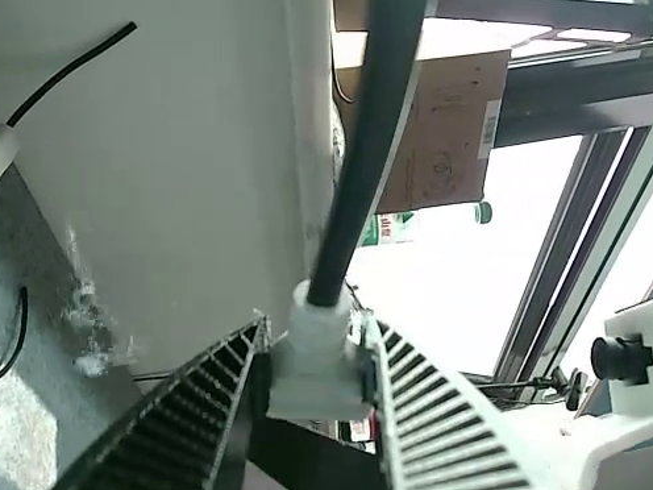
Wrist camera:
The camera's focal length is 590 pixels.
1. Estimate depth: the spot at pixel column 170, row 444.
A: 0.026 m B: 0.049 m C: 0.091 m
C
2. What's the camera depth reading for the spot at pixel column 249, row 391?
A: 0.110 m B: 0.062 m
A
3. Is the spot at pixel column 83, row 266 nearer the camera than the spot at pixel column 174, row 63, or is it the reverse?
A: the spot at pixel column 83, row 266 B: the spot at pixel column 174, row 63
B
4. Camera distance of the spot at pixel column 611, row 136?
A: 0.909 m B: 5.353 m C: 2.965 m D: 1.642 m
A
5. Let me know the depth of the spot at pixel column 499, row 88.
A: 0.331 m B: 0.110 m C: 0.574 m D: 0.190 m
C
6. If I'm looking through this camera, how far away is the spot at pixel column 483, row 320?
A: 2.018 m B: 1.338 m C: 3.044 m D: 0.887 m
B
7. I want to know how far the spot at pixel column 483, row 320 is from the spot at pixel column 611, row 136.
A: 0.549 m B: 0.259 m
A
